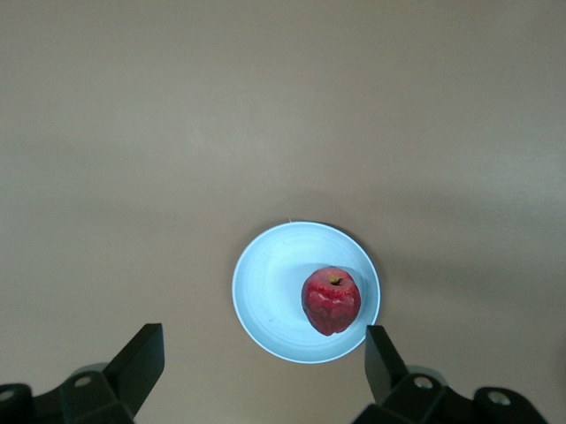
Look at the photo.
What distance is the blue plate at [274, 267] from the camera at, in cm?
48.1

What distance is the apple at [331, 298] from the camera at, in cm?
41.3

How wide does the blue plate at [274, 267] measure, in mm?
198

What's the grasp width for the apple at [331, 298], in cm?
7.2

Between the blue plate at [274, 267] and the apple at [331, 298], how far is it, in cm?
10.1

